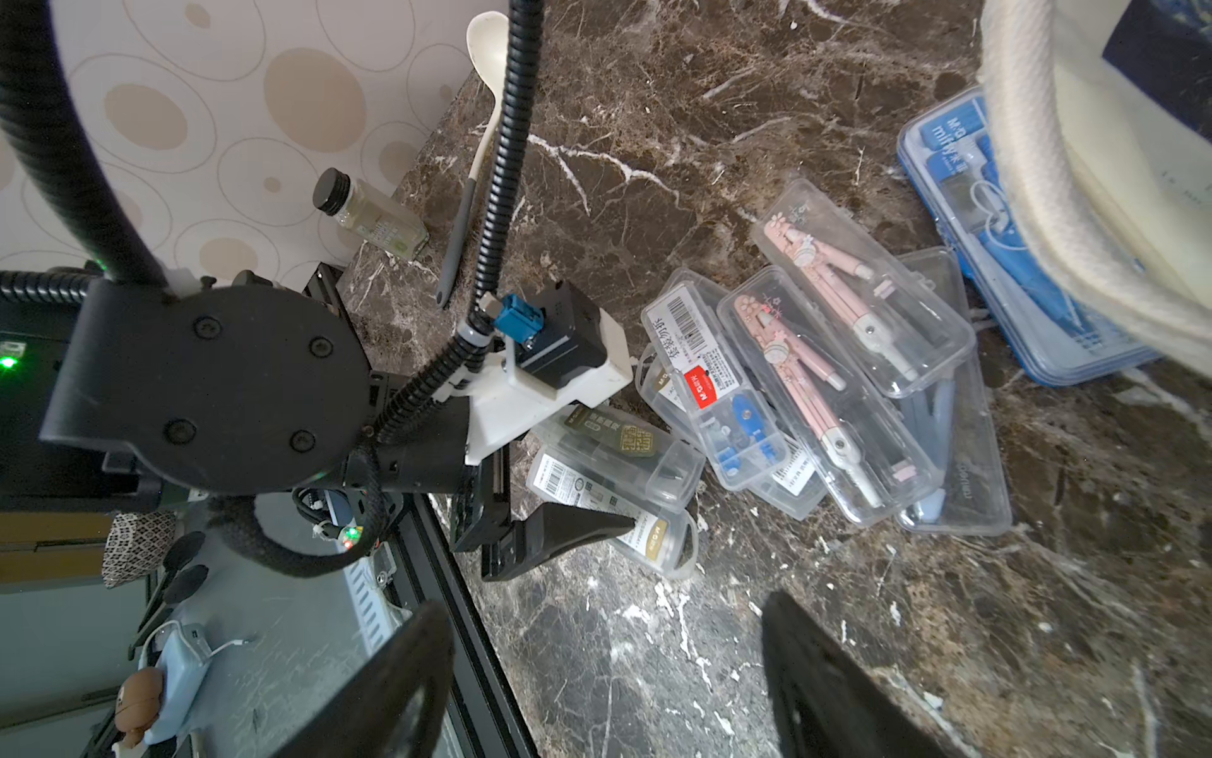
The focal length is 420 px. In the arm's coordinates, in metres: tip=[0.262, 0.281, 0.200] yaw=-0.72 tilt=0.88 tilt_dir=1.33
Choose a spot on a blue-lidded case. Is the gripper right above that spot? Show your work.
Blue-lidded case: pixel (1067, 343)
Going straight down, the gripper lands at: (760, 554)
Error right in the image ~ 0.149 m
Error up in the image ~ 0.093 m
Image right, in the arm's axes = (cos(yaw), sin(yaw)) = (cos(-0.72), sin(-0.72)) = (0.752, -0.659)
Image up, in the arm's axes = (-sin(yaw), cos(yaw)) = (0.659, 0.752)
Move = error right * image right + error up * image up = 0.149 * (0.752, -0.659) + 0.093 * (0.659, 0.752) = (0.173, -0.028) m
Target = tip + move = (0.262, 0.281) + (0.173, -0.028) = (0.435, 0.253) m
Distance to move = sqrt(0.173**2 + (-0.028)**2) = 0.175 m
Lined up (within 0.02 m)? 0.175 >= 0.02, so no
